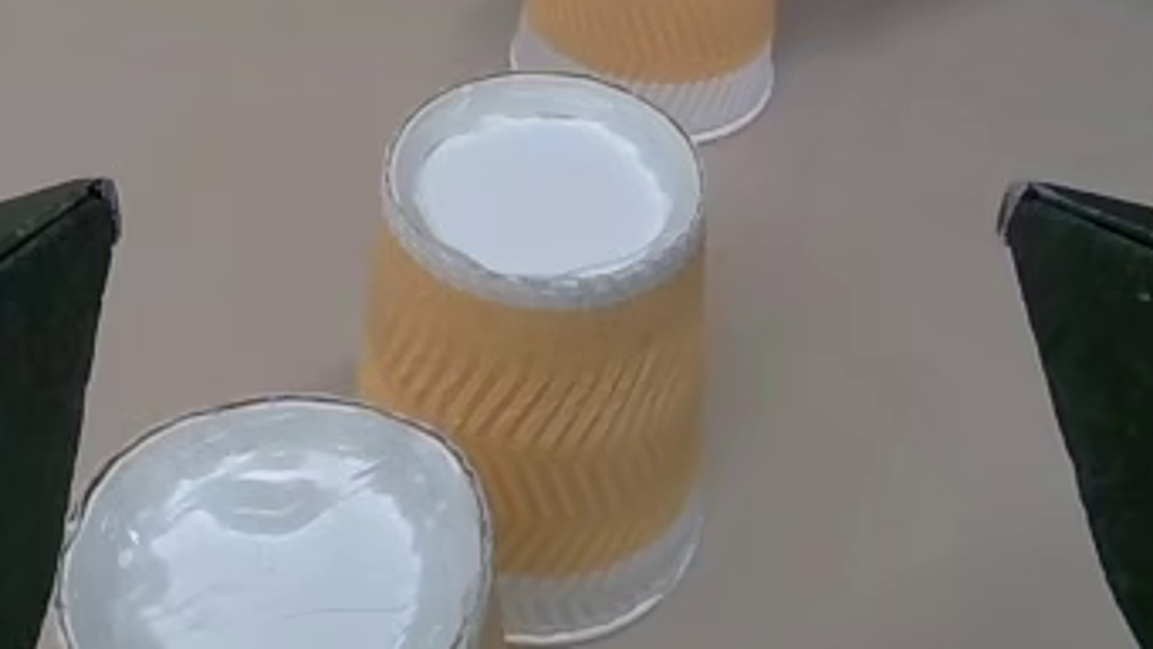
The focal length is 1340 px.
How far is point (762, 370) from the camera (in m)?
0.287
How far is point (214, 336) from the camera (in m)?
0.291
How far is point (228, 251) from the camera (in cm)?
31.0
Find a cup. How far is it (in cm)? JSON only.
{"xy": [532, 322], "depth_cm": 20.0}
